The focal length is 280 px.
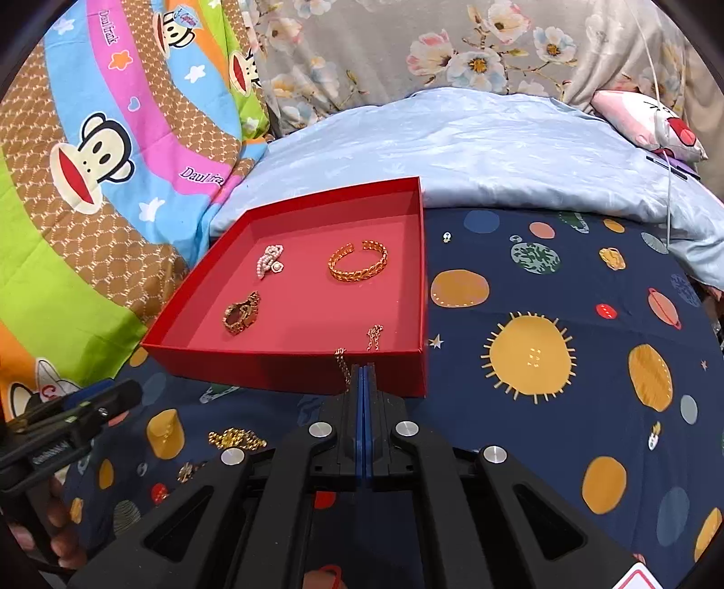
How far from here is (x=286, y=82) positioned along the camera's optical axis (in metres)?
0.815

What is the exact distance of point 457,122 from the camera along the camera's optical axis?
557 mm

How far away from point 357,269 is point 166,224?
1.186ft

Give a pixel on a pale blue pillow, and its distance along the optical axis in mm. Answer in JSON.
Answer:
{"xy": [475, 150], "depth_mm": 385}

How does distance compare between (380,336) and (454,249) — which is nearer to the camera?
(380,336)

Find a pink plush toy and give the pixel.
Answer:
(643, 123)

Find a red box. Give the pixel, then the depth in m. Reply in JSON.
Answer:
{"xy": [290, 372], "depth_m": 0.163}

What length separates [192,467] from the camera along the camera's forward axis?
0.152m

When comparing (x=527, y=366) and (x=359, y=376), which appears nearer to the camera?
(x=359, y=376)

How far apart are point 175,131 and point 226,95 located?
0.203 m

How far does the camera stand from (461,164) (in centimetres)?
34.1

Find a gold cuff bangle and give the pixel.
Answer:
[358,262]

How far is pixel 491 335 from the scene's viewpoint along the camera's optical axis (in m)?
0.182

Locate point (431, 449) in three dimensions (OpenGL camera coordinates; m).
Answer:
(0.018, -0.039, -0.067)

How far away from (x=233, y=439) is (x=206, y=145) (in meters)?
0.644

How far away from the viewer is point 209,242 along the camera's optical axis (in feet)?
1.371

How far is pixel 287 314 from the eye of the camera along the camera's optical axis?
0.250 metres

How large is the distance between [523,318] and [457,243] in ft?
0.374

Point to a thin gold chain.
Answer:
(343, 363)

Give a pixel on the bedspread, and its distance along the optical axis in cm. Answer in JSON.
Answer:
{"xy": [530, 354], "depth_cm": 16.3}

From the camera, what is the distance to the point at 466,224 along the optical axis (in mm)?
288

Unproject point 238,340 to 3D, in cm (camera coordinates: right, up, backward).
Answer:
(-11.5, -3.3, -23.9)

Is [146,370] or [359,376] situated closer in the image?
[359,376]
